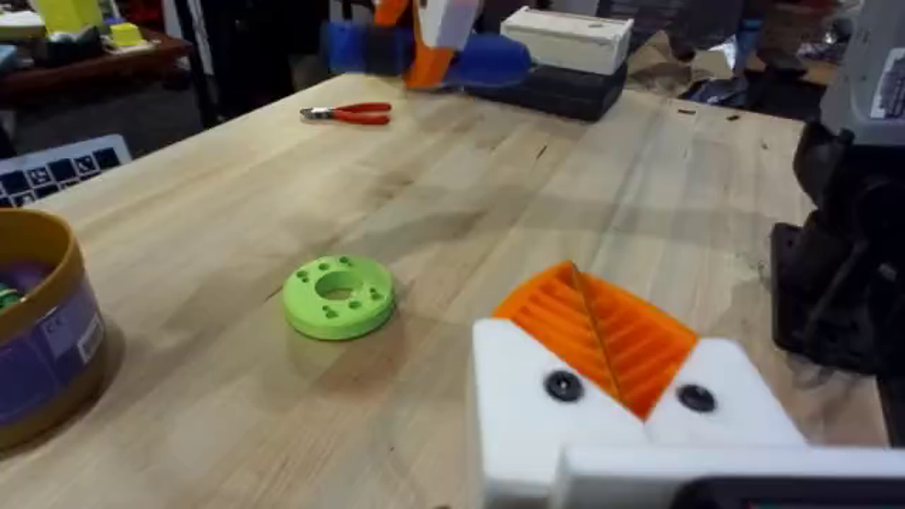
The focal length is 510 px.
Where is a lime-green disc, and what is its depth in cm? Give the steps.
Pixel: (337, 290)
Opposite edges: (283, 298), (392, 298)
Apparent size = 392 - 283 = 109 px
Real size ≈ 8.4 cm
Depth = focal length · real size / apparent size = 510 · 8.4 / 109 = 39.3 cm
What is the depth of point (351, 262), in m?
0.438
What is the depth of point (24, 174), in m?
1.280
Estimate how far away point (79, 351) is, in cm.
31.4
